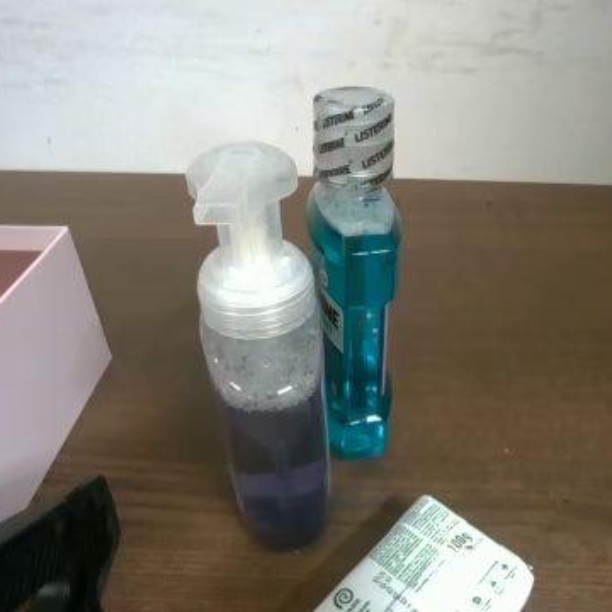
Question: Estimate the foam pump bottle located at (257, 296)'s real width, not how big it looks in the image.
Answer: About 4.1 centimetres

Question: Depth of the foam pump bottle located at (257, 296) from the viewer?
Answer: About 18.2 centimetres

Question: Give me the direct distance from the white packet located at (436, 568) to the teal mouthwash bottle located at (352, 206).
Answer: About 14.1 centimetres

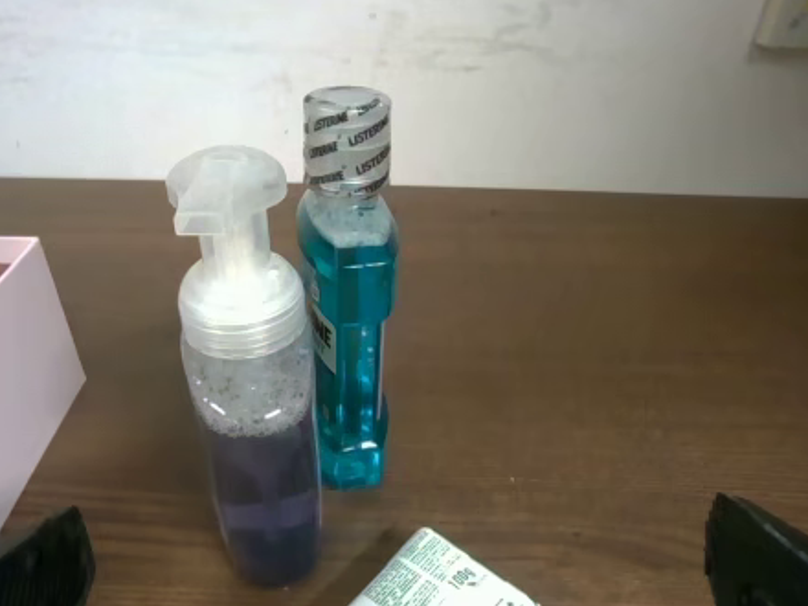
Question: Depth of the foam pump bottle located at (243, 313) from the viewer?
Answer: About 18.2 centimetres

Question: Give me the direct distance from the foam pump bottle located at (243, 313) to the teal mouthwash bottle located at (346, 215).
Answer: About 5.7 centimetres

